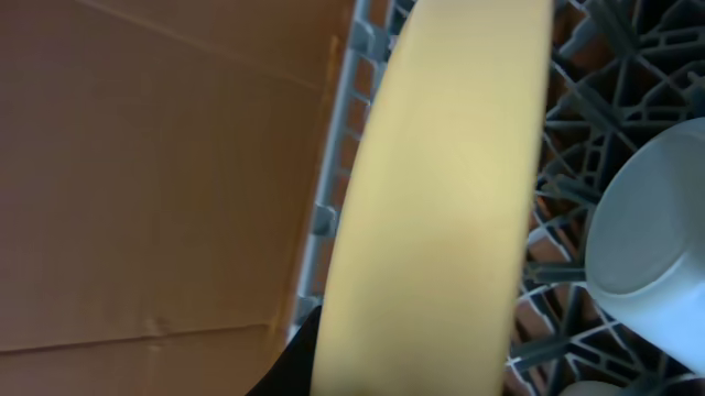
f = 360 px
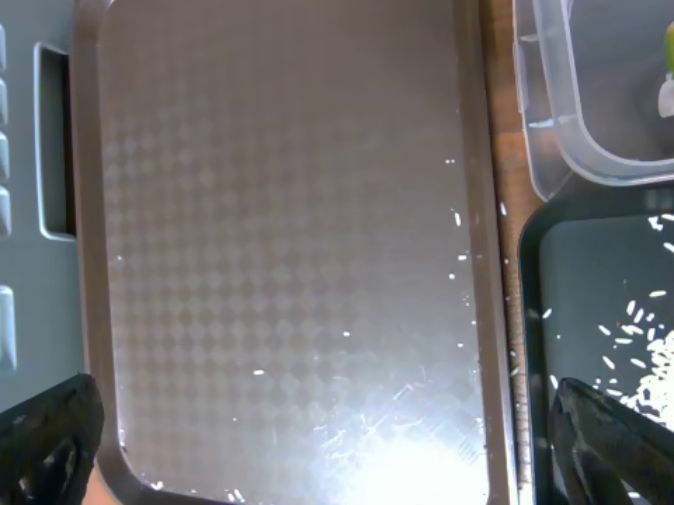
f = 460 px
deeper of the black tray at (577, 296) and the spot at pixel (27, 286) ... The spot at pixel (27, 286).
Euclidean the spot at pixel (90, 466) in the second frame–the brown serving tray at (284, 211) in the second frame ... 21.3 cm.
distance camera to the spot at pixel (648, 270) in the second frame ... 21.9 cm.
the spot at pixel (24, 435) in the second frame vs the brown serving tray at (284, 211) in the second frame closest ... The spot at pixel (24, 435) in the second frame.
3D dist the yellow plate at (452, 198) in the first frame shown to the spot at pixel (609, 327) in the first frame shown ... 23.4 cm.
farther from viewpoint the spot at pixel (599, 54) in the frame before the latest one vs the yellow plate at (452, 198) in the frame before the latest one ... The spot at pixel (599, 54) in the frame before the latest one.
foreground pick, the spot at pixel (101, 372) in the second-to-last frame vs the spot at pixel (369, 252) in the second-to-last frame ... The spot at pixel (369, 252) in the second-to-last frame.
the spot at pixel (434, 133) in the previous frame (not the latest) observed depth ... 6.7 cm.
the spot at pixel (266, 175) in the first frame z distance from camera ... 52.8 cm.
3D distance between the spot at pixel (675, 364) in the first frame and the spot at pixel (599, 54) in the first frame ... 21.1 cm.
